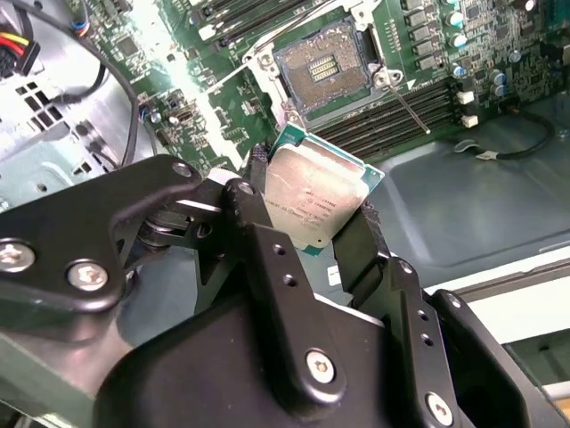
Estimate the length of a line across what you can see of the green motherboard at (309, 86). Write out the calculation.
Actual size ≈ 32.1 cm
Edges: (133, 86), (561, 86)
Apparent size = 561 − 133 = 428 px
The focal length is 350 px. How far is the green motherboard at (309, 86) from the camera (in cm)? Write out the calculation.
Depth = focal length × actual size ÷ apparent size = 350 × 32.1 ÷ 428 = 26.2 cm
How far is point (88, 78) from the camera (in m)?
0.275
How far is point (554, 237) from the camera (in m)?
0.180
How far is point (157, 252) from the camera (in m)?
0.104
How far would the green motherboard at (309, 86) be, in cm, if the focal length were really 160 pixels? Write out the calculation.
Depth = focal length × actual size ÷ apparent size = 160 × 32.1 ÷ 428 = 12.0 cm
